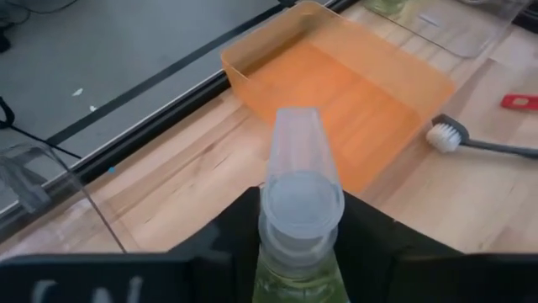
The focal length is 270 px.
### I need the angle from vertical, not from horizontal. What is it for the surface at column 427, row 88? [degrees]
6

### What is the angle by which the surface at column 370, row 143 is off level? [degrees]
0

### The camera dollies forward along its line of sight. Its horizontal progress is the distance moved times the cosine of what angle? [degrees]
60

